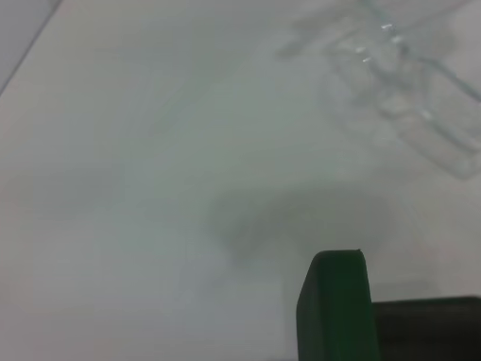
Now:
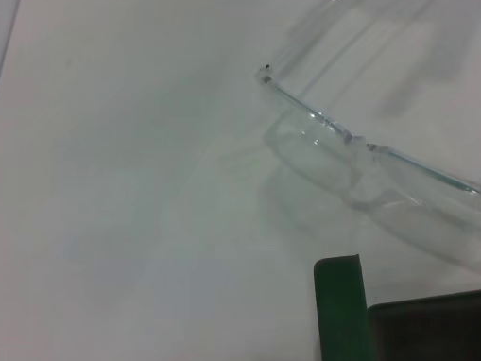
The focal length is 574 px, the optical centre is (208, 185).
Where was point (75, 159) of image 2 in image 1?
[154, 20]
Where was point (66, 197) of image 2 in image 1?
[139, 47]
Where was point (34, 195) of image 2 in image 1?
[110, 38]
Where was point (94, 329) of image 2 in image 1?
[140, 147]
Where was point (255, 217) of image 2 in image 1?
[300, 102]
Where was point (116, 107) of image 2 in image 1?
out of view
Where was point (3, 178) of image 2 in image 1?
[84, 17]
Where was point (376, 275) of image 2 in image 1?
[384, 162]
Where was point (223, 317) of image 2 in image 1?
[252, 163]
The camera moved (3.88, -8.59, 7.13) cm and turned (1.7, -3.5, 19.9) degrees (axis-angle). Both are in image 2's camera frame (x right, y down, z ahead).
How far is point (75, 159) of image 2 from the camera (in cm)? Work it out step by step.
In image 1: (154, 20)
Lens distortion: small
With the camera's turn undone = (154, 20) rotated by (-1.7, 3.5, -19.9) degrees = (140, 61)
Parallax in y = 61 - 159 = -98 px
Pixels from centre = 61 - 185 = -124 px
Depth = (focal length * move down - pixels from centre * move ahead) / parallax = (574 * (-8.59) - (-124) * 7.13) / (-98) = (-4930.66 - (-884.12)) / (-98) = -4046.54 / (-98) = 41.3 cm
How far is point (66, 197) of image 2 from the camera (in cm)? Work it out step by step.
In image 1: (139, 47)
Lens distortion: small
With the camera's turn undone = (139, 47) rotated by (-1.7, 3.5, -19.9) degrees = (135, 91)
Parallax in y = 91 - 197 = -106 px
Pixels from centre = 91 - 185 = -94 px
Depth = (focal length * move down - pixels from centre * move ahead) / parallax = (574 * (-8.59) - (-94) * 7.13) / (-106) = (-4930.66 - (-670.22)) / (-106) = -4260.44 / (-106) = 40.2 cm
